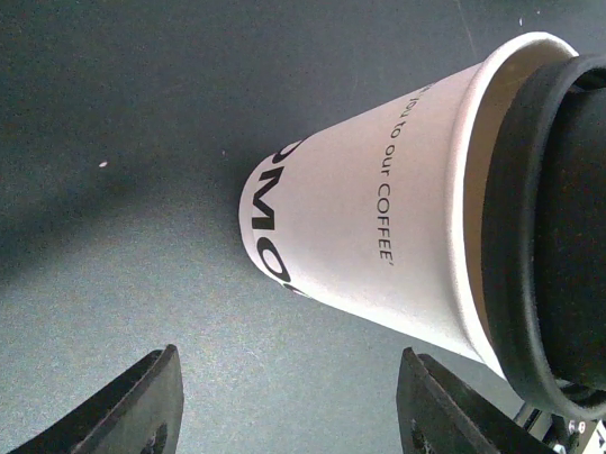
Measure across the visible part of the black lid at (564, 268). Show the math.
Physical size ≈ 7.6 cm
Edges: (564, 62), (564, 415)
Apparent size = 415 - 62 = 353 px
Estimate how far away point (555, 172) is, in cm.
8.7
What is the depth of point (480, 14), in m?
0.288
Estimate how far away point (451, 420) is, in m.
0.065
